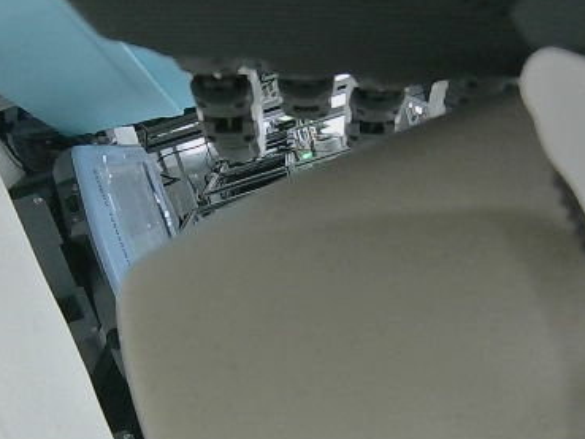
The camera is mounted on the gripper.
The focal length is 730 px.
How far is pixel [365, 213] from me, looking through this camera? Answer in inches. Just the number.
4.4

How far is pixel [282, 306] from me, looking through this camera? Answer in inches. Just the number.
4.5

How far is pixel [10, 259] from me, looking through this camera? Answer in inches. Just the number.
16.7

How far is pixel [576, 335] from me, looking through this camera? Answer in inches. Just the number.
4.0

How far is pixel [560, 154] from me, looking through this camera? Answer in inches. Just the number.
3.1

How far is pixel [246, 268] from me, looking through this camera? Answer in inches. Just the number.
4.6

